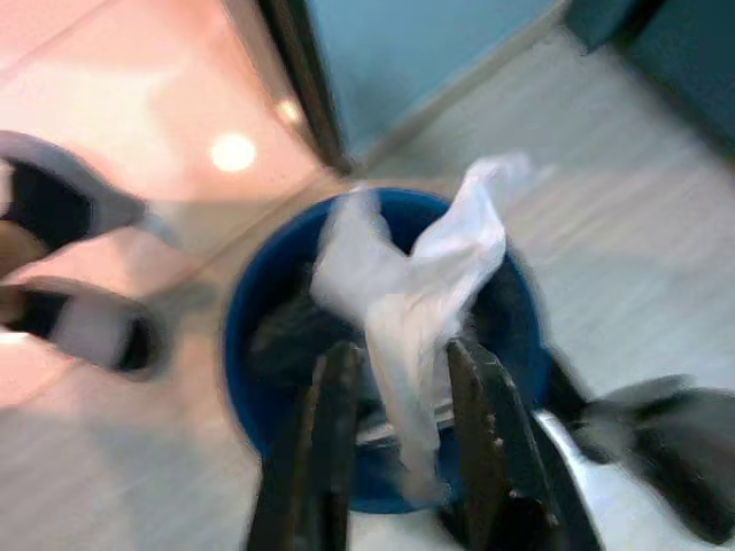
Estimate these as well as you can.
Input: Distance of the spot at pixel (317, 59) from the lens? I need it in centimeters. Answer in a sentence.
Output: The camera is separated from the spot at pixel (317, 59) by 45.5 centimeters.
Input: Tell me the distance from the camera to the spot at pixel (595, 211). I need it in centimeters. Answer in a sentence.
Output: The z-distance from the camera to the spot at pixel (595, 211) is 73.8 centimeters.
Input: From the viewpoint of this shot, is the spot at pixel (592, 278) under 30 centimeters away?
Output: no
